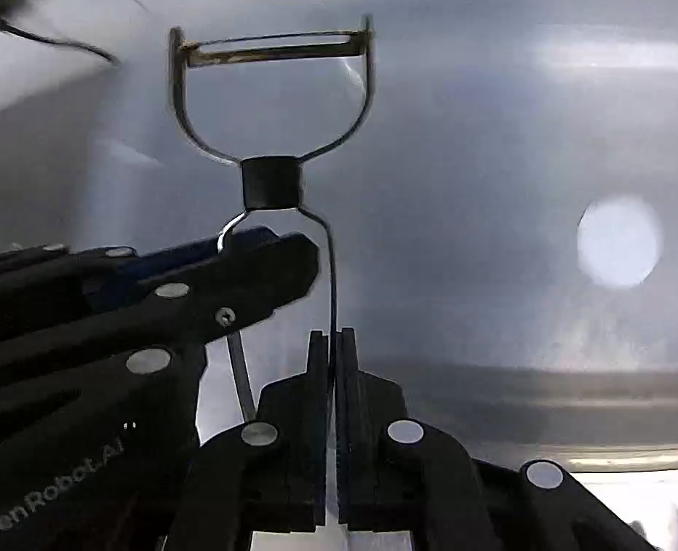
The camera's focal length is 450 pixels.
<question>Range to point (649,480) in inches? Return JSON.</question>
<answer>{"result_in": 6.1}</answer>
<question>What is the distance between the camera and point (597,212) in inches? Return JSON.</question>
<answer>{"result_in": 7.0}</answer>
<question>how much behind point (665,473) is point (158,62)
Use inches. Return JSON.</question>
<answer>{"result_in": 5.2}</answer>
